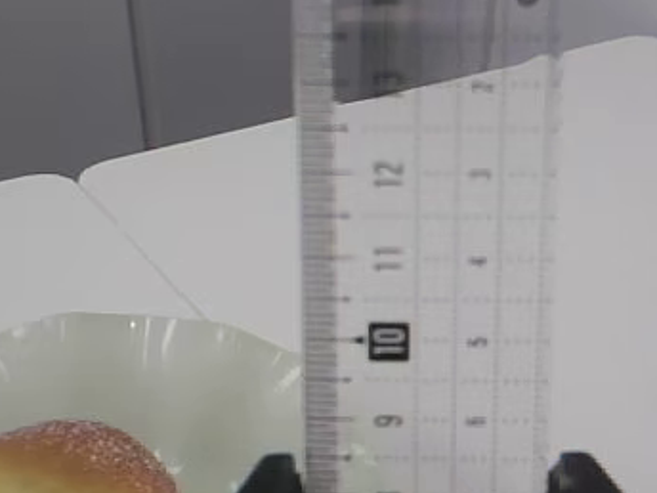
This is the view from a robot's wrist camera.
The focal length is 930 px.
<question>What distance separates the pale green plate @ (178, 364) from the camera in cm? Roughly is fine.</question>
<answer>It's about 42 centimetres away.</answer>
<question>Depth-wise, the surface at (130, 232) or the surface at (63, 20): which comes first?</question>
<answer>It looks like the surface at (130, 232) is nearer.</answer>
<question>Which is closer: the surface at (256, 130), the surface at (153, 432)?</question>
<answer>Pretty sure it's the surface at (153, 432).</answer>
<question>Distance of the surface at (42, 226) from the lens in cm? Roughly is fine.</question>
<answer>The camera is 63 centimetres from the surface at (42, 226).</answer>
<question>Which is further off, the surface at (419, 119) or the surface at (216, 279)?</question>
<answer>My answer is the surface at (216, 279).</answer>
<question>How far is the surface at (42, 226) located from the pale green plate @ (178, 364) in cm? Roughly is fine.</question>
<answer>About 25 centimetres.</answer>
